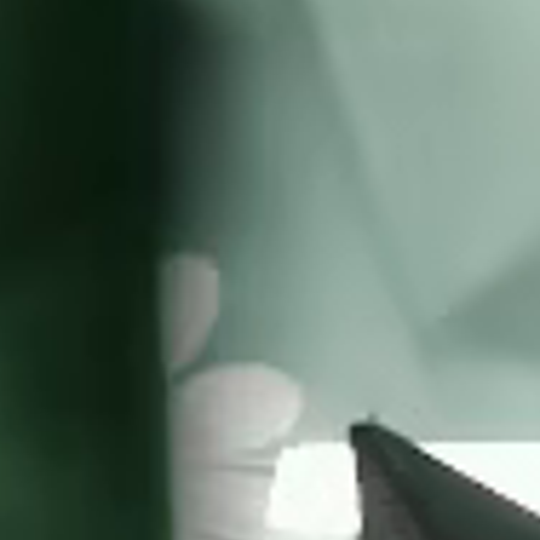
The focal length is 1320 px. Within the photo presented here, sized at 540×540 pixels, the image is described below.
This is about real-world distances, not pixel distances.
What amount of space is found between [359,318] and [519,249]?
29 millimetres

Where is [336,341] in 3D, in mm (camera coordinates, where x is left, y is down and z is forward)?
(-9, 10, 194)

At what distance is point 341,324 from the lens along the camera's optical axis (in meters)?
0.192

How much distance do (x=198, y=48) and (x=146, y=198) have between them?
0.089ft

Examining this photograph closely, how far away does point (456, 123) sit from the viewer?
16.6 cm

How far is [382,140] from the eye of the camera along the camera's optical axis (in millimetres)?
173

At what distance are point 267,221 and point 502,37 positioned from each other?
4.7 centimetres

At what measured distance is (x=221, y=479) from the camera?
21.7 centimetres

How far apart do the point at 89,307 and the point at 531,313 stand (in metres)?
0.067

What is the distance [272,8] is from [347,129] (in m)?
0.019

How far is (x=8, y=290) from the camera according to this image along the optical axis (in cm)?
19.8

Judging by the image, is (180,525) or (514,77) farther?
(180,525)

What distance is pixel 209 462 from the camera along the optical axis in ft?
0.713

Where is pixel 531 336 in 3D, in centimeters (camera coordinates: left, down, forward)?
(-3.3, 0.8, 17.6)

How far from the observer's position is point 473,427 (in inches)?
7.40

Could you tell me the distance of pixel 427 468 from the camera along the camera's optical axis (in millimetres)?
181

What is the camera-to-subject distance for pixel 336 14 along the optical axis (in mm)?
168

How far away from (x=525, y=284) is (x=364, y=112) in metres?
0.030

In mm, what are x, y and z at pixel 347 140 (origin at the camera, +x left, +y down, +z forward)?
(-10, -17, 177)
